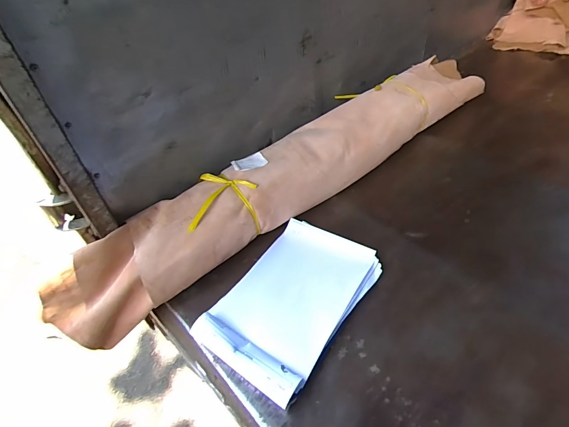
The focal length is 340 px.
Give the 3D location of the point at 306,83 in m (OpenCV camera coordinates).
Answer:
(0.060, -0.342, 0.873)

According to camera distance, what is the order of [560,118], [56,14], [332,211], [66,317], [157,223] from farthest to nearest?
[560,118] > [332,211] > [157,223] > [66,317] > [56,14]

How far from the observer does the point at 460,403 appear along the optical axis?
1.680 ft

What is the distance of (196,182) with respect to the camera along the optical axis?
0.78m

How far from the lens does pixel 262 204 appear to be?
722 mm

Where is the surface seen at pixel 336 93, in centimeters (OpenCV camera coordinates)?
(15.5, -35.4, 98.0)

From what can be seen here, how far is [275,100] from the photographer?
834 millimetres

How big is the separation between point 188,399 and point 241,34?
1187 millimetres

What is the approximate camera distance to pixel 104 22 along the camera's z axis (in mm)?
556

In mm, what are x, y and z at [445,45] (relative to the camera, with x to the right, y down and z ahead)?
(632, -660, 1261)

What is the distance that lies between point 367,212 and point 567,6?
52.39 inches

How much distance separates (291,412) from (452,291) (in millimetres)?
353

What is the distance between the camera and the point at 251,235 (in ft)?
2.41

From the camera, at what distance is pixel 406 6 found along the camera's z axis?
3.287ft

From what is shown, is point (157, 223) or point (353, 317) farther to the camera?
point (157, 223)

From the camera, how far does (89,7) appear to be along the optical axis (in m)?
0.54

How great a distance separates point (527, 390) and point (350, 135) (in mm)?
588

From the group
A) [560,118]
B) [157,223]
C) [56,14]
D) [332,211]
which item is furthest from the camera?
[560,118]

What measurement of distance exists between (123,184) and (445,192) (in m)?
0.73

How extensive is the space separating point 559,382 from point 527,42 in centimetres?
145.6

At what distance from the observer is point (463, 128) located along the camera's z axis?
967mm

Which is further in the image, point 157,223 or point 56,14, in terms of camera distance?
point 157,223
